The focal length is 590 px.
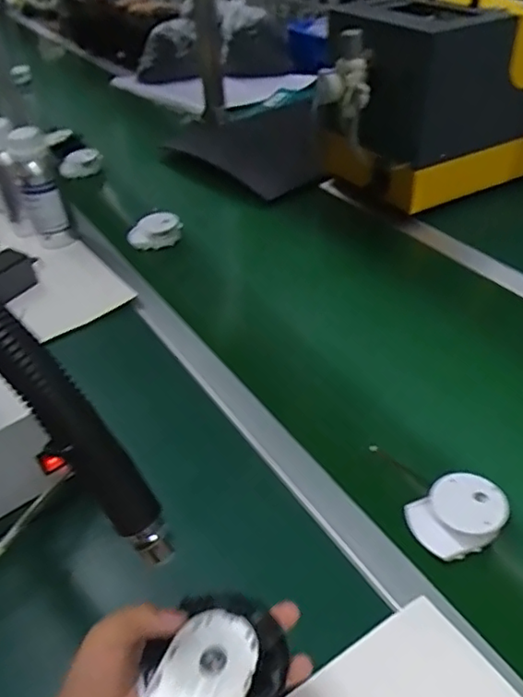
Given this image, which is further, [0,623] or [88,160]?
[88,160]

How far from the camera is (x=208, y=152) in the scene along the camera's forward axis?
55.03 inches

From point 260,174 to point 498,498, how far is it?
1.081 m

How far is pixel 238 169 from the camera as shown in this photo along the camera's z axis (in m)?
1.430

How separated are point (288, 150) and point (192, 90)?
0.498 m

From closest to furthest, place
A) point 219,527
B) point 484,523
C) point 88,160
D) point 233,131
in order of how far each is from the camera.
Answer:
1. point 484,523
2. point 219,527
3. point 88,160
4. point 233,131

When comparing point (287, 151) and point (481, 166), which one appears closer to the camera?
point (481, 166)

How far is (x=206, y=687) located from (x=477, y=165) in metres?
0.892

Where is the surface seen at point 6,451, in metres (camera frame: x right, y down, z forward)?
(-0.237, 0.096, 0.552)

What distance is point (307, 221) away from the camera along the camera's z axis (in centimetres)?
106.5

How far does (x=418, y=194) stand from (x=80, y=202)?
2.112 feet

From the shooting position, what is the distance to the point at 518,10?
0.894 meters

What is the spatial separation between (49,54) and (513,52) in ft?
7.347

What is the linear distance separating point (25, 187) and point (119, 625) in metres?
0.749

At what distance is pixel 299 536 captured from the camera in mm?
794

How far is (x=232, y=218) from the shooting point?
4.840 feet

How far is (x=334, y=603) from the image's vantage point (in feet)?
2.609

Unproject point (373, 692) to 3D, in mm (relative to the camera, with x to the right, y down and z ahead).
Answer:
(85, 264, 445)

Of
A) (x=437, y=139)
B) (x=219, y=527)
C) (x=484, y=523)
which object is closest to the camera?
(x=484, y=523)

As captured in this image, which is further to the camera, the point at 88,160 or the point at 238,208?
the point at 238,208

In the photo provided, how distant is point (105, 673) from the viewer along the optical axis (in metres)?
0.373

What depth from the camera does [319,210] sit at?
1059 millimetres

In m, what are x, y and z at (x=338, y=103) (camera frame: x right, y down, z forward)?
(0.123, -0.388, 0.954)
